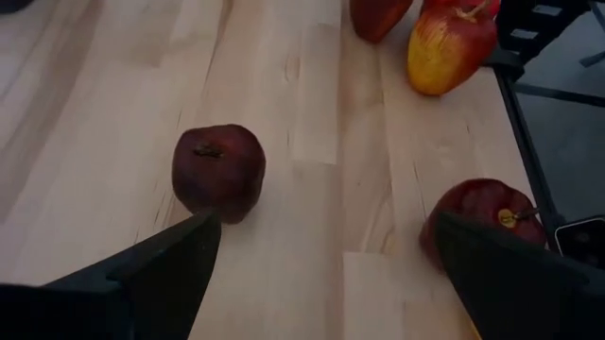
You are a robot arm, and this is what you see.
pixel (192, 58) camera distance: 312mm
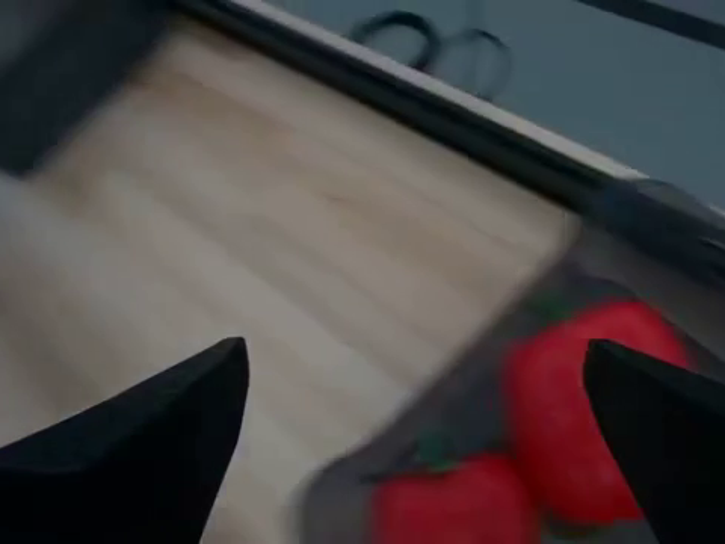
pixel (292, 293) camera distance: 293mm
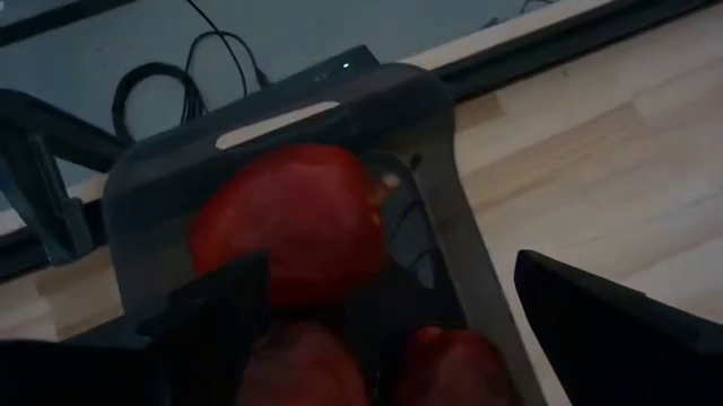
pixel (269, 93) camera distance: 146mm
